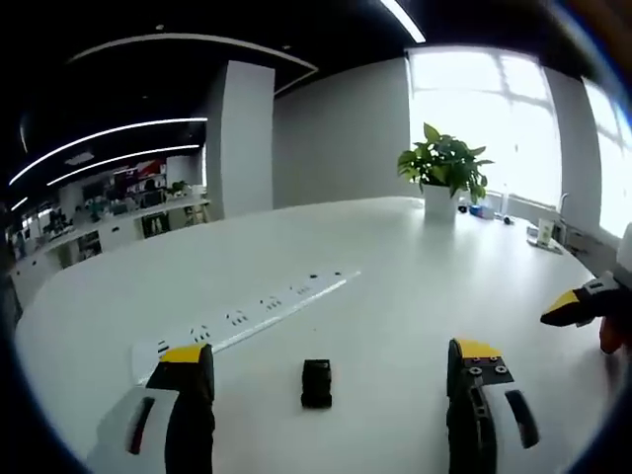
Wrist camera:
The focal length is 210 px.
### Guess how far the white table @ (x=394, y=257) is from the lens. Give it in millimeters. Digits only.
346

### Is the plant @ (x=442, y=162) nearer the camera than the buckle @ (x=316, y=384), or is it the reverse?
buckle

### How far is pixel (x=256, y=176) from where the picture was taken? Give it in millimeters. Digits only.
2228

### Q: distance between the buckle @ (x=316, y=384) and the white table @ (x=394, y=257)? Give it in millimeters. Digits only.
273

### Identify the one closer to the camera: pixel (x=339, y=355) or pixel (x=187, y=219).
pixel (x=339, y=355)

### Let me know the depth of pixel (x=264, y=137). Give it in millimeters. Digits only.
2128

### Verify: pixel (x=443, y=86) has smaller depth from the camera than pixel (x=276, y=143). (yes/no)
yes

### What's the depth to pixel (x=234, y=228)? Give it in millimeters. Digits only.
549

